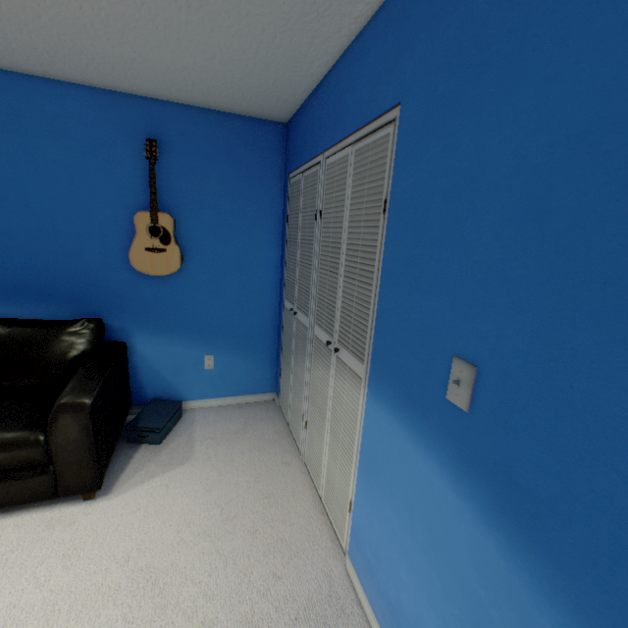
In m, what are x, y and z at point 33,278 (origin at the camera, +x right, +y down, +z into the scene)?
(-2.04, -0.26, 2.29)

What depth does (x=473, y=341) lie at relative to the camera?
32.4 inches

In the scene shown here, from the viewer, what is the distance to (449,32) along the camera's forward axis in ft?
2.90

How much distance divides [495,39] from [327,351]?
56.5 inches

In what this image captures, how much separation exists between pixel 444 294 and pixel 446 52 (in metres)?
0.69

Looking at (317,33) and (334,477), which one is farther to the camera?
(334,477)

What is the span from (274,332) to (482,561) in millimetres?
2375

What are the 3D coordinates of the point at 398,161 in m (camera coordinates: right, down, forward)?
(0.30, -0.54, 1.12)

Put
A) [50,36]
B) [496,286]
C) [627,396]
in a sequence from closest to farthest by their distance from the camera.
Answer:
[627,396]
[496,286]
[50,36]

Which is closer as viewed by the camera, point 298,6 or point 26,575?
point 298,6

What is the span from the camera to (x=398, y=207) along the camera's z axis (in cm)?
113

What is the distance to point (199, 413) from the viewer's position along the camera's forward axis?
2842 millimetres

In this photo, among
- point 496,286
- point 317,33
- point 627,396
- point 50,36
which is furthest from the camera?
point 50,36

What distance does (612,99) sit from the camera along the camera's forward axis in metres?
0.54

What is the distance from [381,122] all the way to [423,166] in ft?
1.28

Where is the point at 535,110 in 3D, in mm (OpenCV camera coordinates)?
(466, -429, 662)

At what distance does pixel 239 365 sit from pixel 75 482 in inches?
56.5

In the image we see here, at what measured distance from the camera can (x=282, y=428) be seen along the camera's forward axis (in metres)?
2.71

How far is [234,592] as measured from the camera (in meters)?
1.45

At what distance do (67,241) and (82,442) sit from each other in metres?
1.46

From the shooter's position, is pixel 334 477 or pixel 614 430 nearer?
pixel 614 430

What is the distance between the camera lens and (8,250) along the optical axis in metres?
2.20

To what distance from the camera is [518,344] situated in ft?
2.31
